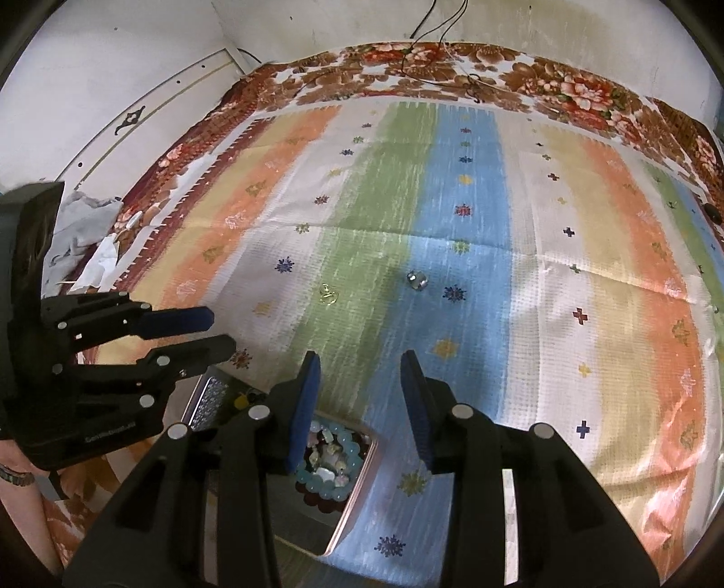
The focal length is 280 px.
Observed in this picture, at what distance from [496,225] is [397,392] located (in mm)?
218

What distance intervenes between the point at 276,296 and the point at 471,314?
0.201 metres

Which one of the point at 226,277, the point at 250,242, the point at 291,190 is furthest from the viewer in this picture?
the point at 291,190

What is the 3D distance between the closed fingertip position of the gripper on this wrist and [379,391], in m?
0.106

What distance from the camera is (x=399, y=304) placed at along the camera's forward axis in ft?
0.865

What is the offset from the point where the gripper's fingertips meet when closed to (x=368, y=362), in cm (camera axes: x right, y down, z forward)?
(0.5, 2.5, 11.0)

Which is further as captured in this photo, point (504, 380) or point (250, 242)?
point (250, 242)

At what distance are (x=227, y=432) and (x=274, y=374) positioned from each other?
0.190 m

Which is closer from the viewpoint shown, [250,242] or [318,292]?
[318,292]

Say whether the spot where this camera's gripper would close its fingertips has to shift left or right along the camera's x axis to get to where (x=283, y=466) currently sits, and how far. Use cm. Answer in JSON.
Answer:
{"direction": "left", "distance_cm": 2.3}

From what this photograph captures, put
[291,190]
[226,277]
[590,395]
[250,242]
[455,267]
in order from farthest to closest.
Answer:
1. [291,190]
2. [250,242]
3. [226,277]
4. [455,267]
5. [590,395]

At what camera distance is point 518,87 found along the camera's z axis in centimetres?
51.4

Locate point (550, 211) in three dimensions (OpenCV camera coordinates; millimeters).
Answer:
(244, -106, 288)

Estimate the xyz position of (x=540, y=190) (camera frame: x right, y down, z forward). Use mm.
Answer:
(247, -143, 309)

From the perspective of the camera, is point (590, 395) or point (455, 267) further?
point (455, 267)

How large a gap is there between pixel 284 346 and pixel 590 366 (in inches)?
11.83

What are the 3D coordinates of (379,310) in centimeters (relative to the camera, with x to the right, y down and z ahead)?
(1.7, 1.6, 26.5)

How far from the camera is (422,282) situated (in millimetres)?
271

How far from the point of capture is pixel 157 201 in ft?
1.603

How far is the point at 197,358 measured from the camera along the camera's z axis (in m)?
0.126

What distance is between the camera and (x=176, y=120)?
2.273 ft

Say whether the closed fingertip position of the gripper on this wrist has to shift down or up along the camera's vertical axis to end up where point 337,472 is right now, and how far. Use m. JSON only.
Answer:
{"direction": "down", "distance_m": 0.100}

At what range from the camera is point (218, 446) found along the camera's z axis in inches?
2.57

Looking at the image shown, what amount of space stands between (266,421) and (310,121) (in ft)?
2.028

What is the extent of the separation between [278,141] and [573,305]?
57.8 cm

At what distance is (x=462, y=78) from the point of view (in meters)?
0.565

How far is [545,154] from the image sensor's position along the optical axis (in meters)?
0.354
